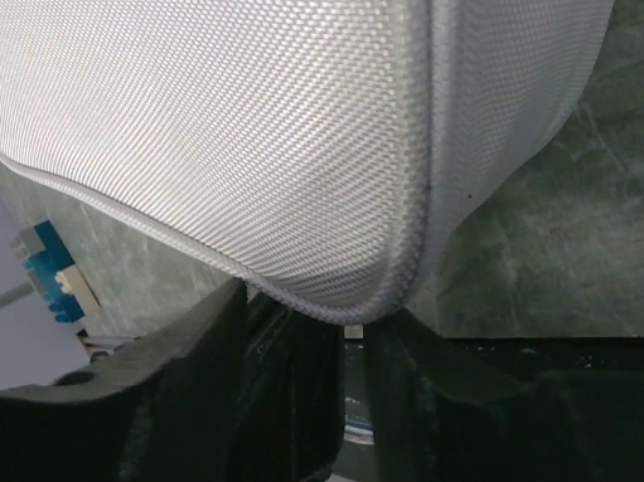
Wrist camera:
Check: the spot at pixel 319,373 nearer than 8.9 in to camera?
yes
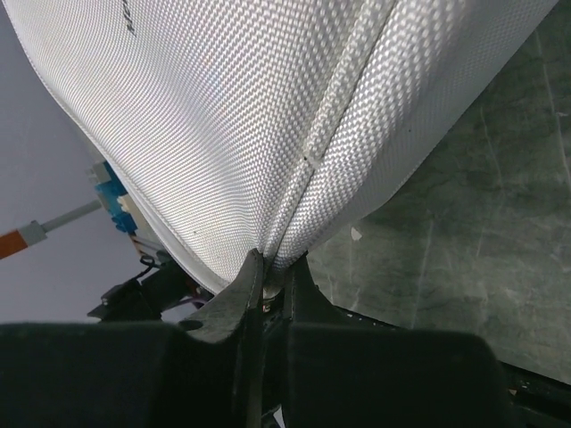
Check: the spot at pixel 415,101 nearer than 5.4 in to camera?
yes
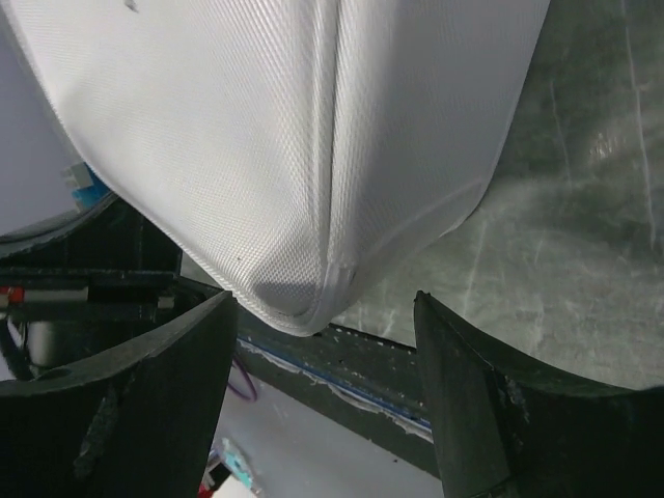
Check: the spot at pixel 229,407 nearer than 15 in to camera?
no
